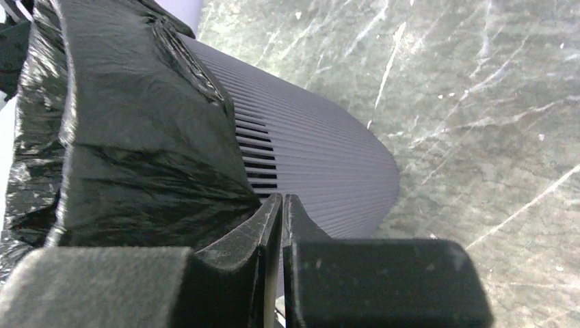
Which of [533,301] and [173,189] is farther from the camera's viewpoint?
[533,301]

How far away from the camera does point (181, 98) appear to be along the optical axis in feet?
0.441

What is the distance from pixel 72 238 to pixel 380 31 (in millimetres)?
362

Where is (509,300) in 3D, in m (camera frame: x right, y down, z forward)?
(0.189, 0.122, 0.259)

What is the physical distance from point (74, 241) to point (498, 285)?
318 millimetres

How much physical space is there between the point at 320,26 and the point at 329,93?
10.2 centimetres

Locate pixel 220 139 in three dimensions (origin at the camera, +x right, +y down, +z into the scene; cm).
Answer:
(-3.5, -1.1, 13.9)

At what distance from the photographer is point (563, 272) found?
0.236 meters

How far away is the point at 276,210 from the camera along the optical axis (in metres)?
0.119

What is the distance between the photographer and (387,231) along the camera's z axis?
340mm

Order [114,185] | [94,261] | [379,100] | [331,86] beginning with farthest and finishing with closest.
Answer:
[331,86] → [379,100] → [114,185] → [94,261]

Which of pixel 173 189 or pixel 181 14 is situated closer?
pixel 173 189

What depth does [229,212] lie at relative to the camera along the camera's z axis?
0.474 feet

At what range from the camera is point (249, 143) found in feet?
0.569

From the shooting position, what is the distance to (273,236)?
0.103m

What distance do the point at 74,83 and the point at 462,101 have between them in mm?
309

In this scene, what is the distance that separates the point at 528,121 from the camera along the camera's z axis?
0.255m
